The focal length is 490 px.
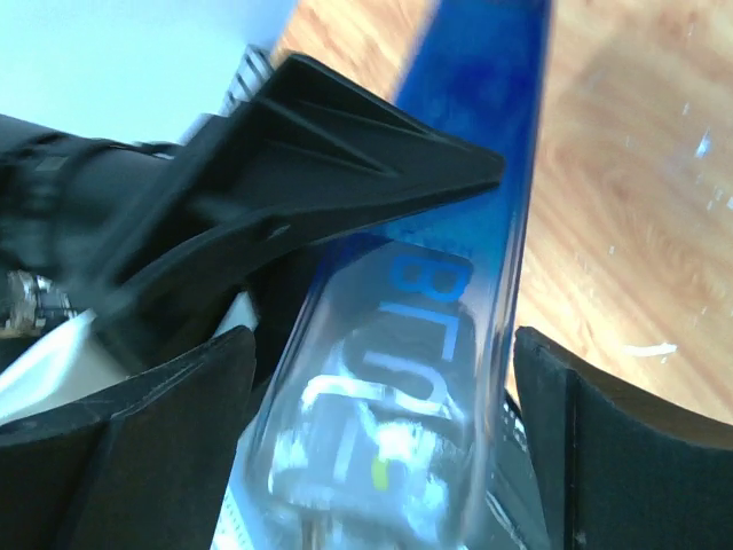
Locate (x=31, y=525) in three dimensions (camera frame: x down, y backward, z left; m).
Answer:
(0.031, -0.065, 0.042)

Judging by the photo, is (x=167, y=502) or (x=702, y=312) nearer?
(x=167, y=502)

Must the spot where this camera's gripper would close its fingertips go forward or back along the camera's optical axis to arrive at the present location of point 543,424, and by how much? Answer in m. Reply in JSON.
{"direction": "back", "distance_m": 0.034}

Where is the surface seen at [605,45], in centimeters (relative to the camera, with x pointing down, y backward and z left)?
(-16.7, -34.2, -17.3)

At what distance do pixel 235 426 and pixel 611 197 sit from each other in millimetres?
310

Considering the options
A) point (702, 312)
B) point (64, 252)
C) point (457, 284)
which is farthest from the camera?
point (702, 312)

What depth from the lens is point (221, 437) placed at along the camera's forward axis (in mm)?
124

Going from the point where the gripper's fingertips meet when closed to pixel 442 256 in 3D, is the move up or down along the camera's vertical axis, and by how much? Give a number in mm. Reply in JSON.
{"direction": "up", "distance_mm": 24}

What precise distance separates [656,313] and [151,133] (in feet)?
2.21

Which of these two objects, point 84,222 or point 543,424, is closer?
point 543,424

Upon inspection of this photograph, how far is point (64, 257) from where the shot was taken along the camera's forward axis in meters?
0.17

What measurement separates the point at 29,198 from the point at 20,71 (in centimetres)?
53.9

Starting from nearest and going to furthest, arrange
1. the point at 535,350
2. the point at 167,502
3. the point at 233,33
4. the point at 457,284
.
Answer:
the point at 167,502 < the point at 535,350 < the point at 457,284 < the point at 233,33

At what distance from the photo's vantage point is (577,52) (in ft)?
1.17

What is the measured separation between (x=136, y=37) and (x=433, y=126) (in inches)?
22.78

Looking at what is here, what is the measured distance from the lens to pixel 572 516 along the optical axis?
0.315 ft

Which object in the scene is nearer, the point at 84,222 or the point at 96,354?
the point at 96,354

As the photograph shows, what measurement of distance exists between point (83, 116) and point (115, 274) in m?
0.65

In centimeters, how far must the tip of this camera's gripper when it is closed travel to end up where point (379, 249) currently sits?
2.8

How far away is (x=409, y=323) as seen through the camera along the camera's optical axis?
14.3 cm

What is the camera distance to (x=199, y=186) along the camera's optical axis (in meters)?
0.13

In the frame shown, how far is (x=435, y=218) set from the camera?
0.16m

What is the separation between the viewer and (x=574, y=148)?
359 millimetres

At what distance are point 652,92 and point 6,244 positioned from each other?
366mm

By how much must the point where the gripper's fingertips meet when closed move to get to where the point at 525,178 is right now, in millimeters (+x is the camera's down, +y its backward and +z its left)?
(-51, -11, -48)

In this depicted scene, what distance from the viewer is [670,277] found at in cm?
31.2

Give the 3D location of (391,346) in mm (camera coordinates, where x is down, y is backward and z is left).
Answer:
(20, -140, -7)
